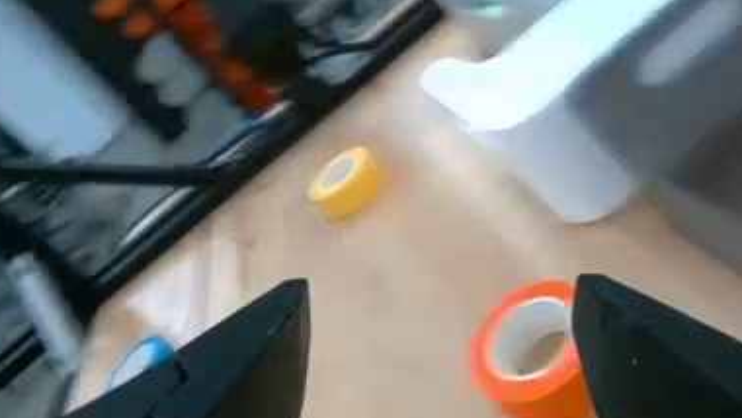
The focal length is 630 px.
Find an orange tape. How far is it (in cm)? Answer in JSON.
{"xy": [547, 372], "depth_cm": 25.8}
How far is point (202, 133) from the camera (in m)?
3.27
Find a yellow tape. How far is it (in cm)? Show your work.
Pixel: (348, 182)
Endpoints: (318, 206), (377, 161)
Span in pixels = √((377 − 318)² + (206 − 161)²) = 74 px
Physical span ≈ 6.1 cm
Depth = focal length × physical span ÷ span in pixels = 630 × 6.1 ÷ 74 = 51.9 cm
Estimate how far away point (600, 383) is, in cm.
9.4
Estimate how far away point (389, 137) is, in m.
0.59
